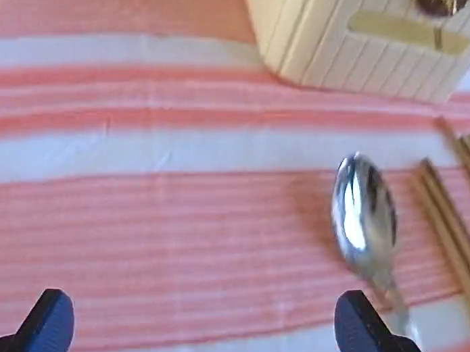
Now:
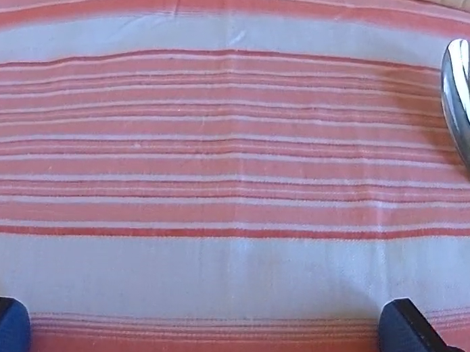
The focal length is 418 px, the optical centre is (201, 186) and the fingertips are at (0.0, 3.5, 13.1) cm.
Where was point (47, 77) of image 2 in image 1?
[3, 204]
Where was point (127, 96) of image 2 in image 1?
[76, 224]
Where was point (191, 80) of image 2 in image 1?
[128, 206]
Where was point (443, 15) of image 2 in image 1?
[342, 105]
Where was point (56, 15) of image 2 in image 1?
out of view
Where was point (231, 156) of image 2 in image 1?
[167, 278]
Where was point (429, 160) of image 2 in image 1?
[321, 262]
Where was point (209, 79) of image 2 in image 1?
[142, 204]
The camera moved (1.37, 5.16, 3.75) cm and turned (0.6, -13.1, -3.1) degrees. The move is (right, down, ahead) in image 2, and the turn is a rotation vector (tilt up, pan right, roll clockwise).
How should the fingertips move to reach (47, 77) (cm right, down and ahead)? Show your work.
Same point in image 1: (3, 204)
Lens distortion: too large to triangulate
Depth ≈ 15.9 cm
Right of the camera ≈ -6.3 cm
Down from the camera ≈ -4.5 cm
From the fingertips = (right, down, depth) - fingertips = (-6.3, -4.5, 15.9) - (0.0, 3.5, 13.1) = (-6.3, -8.0, 2.8) cm
Between the fingers? no
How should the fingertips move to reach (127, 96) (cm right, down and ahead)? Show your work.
Same point in image 1: (76, 224)
Lens distortion: small
Without the rotation = (76, 224) rotated by (-0.6, 13.1, 3.1) degrees = (173, 223)
Parallax in y = 223 - 96 = 127 px
Pixels from centre = 223 - 186 = 37 px
Depth = (focal length · move down - pixels from centre · move ahead) / parallax = (418 · 5.16 - 37 · 3.75) / 127 = (2156.88 - 138.75) / 127 = 2018.13 / 127 = 15.9 cm
Right of the camera = (x - centre x) · depth / focal length = (127 - 201) · 15.9 / 418 = -2.8 cm
Down from the camera = (y - centre y) · depth / focal length = (96 - 186) · 15.9 / 418 = -3.4 cm
From the fingertips = (right, down, depth) - fingertips = (-2.8, -3.4, 15.9) - (0.0, 3.5, 13.1) = (-2.8, -6.9, 2.8) cm
Between the fingers? no
